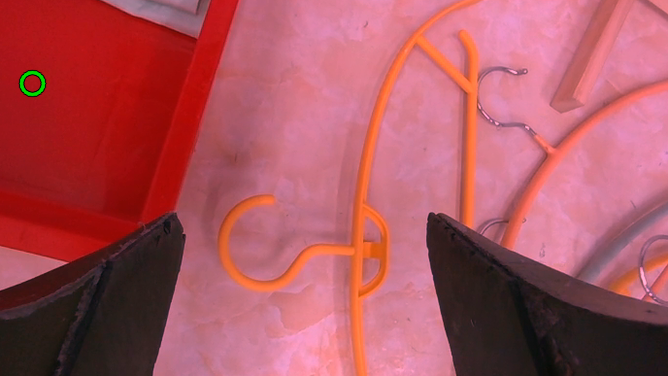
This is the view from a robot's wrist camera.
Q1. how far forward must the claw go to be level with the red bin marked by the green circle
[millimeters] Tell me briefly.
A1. 135 millimeters.

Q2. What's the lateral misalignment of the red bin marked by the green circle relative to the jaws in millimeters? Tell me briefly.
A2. 176 millimeters to the left, approximately.

